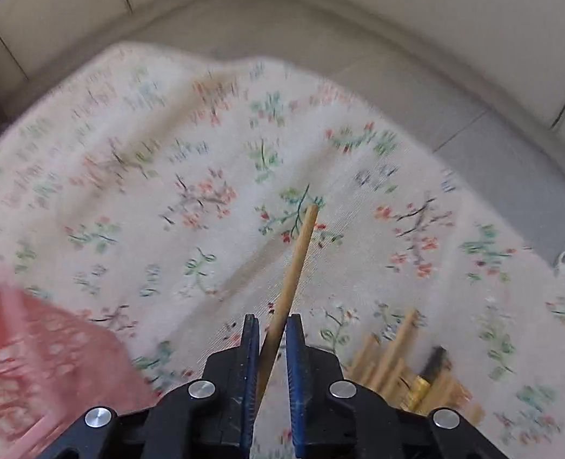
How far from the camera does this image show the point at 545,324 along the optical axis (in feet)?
0.55

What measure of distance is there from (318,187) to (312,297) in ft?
0.26

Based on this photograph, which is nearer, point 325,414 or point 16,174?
point 325,414

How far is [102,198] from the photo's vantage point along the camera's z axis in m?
0.25

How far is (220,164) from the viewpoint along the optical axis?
25.1cm

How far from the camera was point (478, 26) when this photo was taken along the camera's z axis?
0.46m

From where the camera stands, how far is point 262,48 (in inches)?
30.36

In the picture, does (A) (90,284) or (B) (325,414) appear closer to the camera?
(B) (325,414)

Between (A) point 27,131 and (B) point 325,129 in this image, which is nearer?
(B) point 325,129

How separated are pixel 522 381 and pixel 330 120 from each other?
0.787ft

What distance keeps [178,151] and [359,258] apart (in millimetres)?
169

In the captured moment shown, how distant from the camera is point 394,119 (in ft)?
2.00

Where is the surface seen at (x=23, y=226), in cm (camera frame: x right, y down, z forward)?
(-24.0, -0.6, 24.1)

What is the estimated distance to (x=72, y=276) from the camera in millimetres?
221

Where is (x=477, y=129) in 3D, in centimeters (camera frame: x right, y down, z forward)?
(40.5, -21.1, 58.5)

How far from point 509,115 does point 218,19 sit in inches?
33.97

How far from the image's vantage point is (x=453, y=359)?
0.17 m

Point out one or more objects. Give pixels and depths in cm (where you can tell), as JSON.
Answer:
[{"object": "pink perforated basket", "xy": [26, 367]}, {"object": "floral tablecloth", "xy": [188, 172], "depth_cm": 25.2}]
